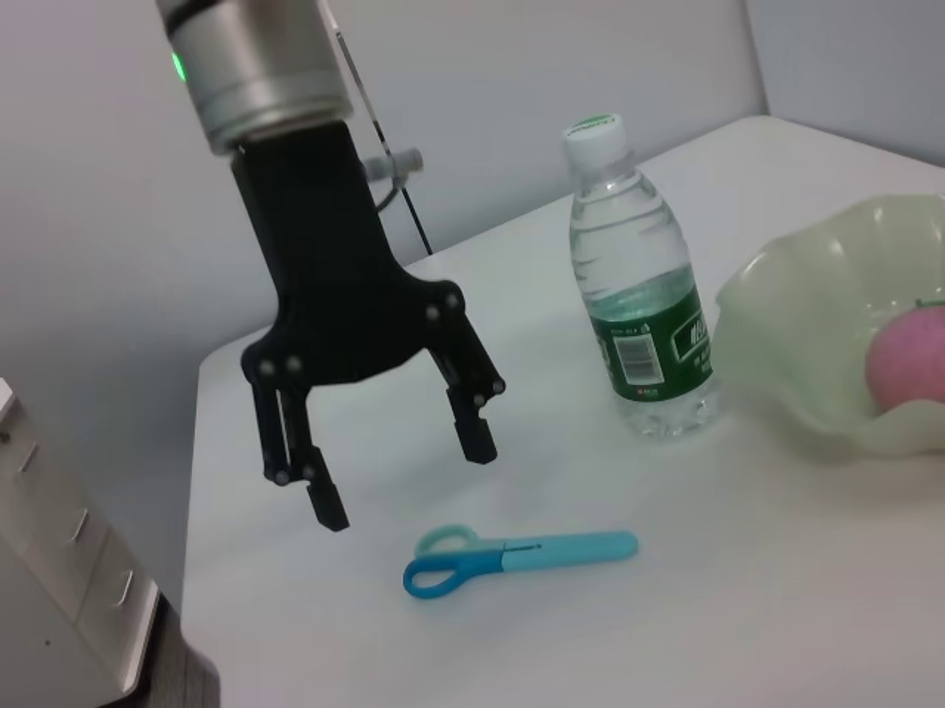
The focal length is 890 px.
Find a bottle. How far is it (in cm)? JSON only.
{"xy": [631, 264], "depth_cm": 45.3}
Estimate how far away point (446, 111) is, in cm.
83.5
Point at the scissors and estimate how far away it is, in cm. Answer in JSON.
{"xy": [480, 556], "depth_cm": 46.2}
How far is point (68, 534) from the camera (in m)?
1.587
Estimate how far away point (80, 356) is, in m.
0.819
